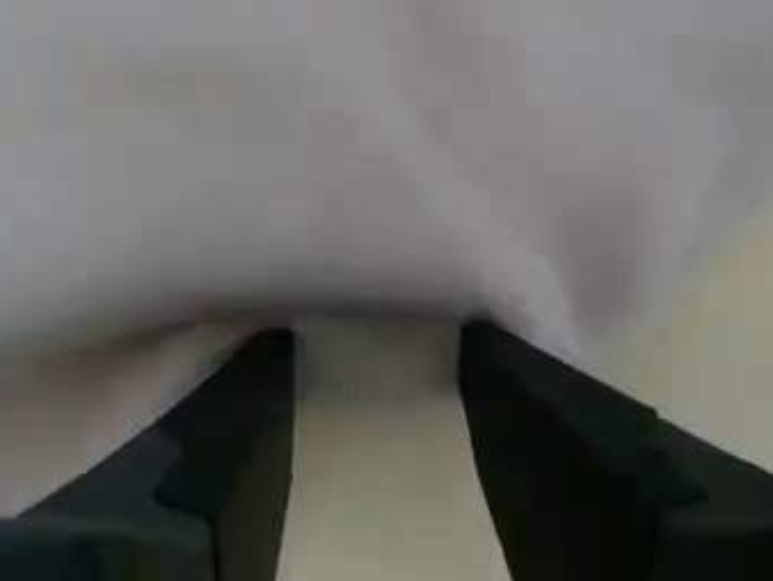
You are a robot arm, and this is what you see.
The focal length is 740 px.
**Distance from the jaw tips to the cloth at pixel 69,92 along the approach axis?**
Only counting the approach direction, the cloth at pixel 69,92 is forward of the fingertip plane by 10 millimetres.

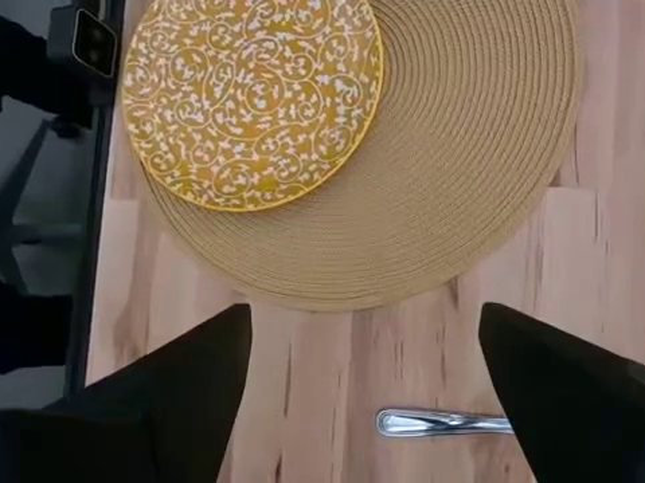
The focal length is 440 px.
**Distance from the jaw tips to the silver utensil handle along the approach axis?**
Only counting the approach direction, the silver utensil handle is forward of the fingertip plane by 158 millimetres.

